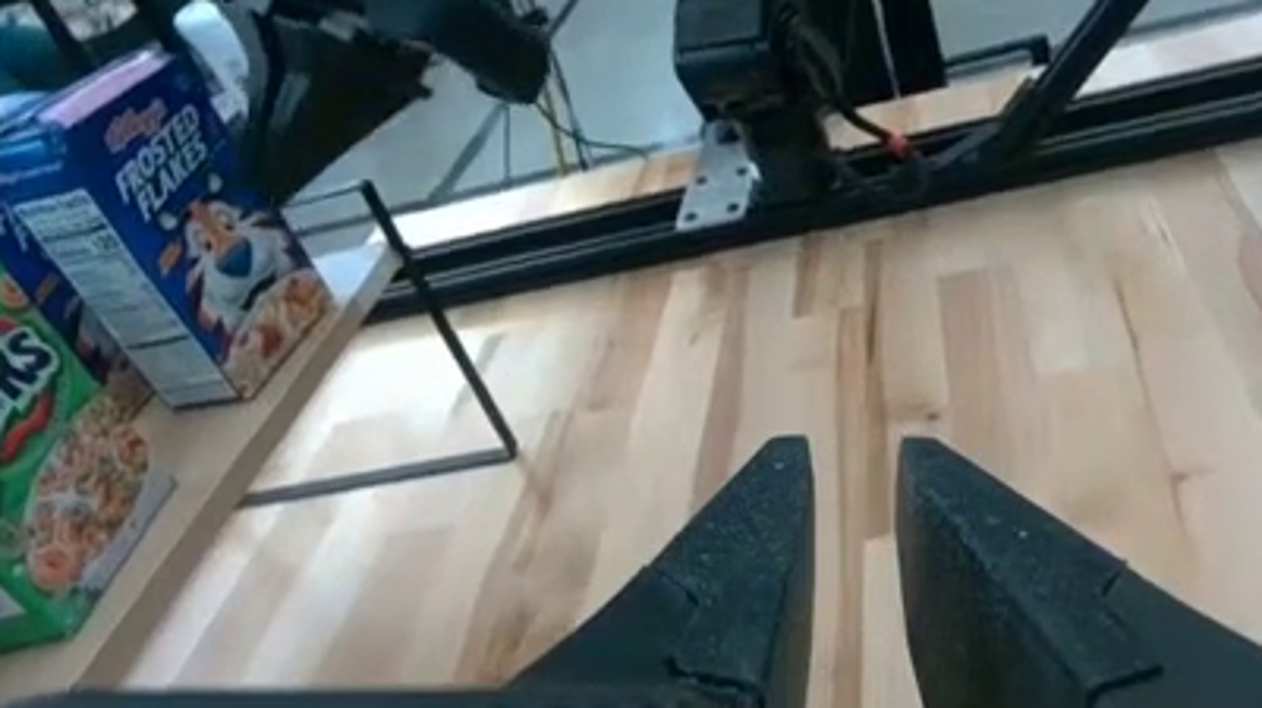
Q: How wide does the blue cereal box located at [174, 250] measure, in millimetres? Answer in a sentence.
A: The blue cereal box located at [174, 250] measures 73 millimetres across.
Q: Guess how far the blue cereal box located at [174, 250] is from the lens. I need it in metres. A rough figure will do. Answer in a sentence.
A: The z-distance from the camera to the blue cereal box located at [174, 250] is 0.38 metres.
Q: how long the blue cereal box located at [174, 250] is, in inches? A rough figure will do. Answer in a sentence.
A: The actual length of the blue cereal box located at [174, 250] is close to 5 inches.
